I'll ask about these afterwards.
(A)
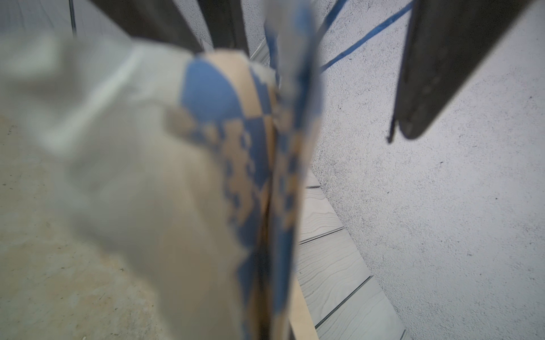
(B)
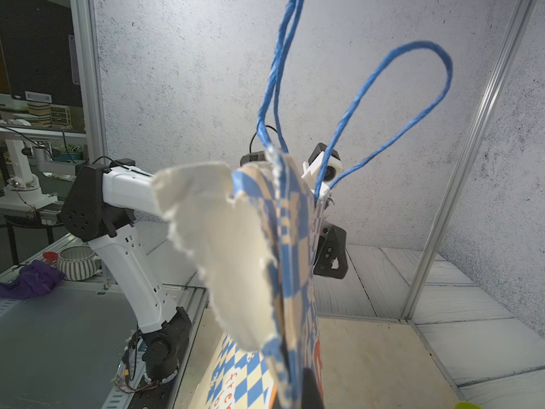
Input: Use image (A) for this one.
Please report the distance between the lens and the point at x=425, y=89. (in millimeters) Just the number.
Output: 66
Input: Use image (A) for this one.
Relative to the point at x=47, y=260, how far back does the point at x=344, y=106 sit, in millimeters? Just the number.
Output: 253
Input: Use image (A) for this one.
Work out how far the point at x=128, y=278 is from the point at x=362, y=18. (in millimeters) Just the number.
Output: 699
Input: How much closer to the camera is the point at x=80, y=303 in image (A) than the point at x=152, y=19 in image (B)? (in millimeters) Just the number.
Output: 396
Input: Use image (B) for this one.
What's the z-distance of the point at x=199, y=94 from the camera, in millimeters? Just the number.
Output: 686
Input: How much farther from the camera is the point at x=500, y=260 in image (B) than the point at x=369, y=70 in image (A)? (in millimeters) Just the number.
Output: 126
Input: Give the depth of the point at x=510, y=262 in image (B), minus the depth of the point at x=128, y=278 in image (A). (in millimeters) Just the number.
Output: 272
